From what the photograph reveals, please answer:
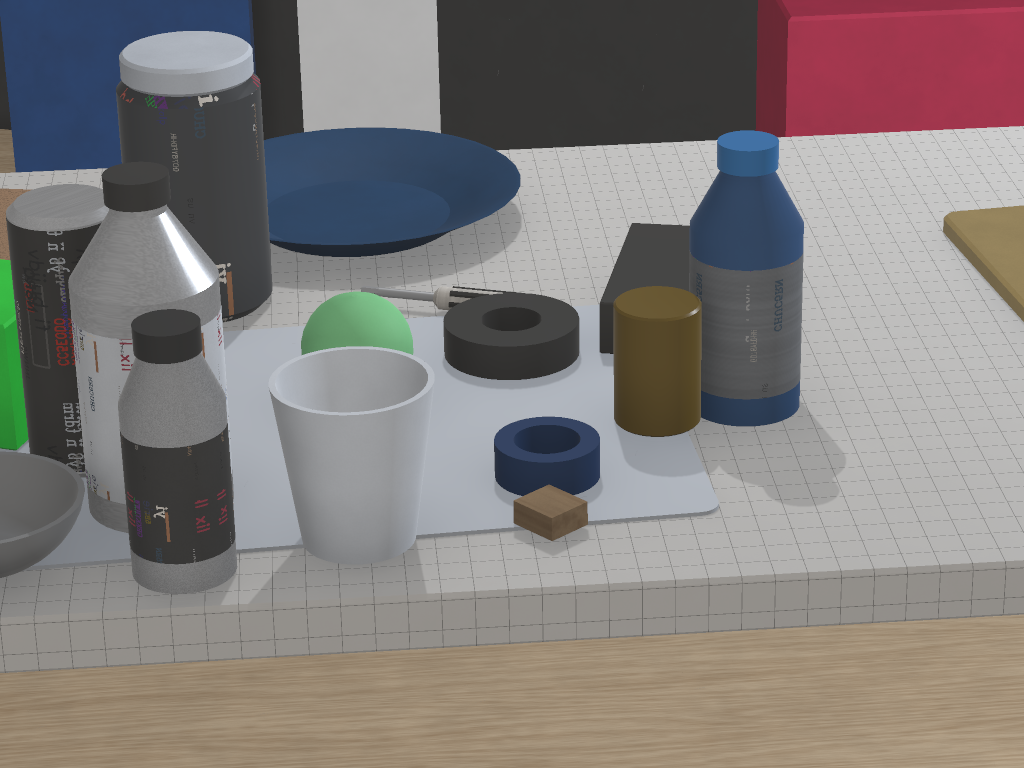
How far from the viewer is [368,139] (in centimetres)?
173.9

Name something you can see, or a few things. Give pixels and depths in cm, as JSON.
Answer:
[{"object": "plate", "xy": [379, 189], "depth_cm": 170.2}]

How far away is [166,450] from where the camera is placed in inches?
47.99

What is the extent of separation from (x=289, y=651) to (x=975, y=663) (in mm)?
1818

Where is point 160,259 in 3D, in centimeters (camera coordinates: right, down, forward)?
(-15.7, -5.6, 125.8)

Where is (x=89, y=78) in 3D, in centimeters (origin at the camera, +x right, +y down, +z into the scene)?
(-61.8, -44.7, 411.5)

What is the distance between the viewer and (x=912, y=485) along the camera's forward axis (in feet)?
4.382

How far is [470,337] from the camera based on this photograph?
1.453m

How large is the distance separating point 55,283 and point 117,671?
1.723 m

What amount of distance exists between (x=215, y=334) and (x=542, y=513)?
0.170m

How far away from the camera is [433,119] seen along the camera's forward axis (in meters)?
3.979

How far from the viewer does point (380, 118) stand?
3972 mm

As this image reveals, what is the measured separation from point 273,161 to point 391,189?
0.077m

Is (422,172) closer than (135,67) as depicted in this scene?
No

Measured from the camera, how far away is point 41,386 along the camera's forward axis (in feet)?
4.384

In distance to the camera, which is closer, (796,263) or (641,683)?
(796,263)

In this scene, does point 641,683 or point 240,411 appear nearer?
point 240,411

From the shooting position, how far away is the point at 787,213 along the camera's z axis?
1.367 metres
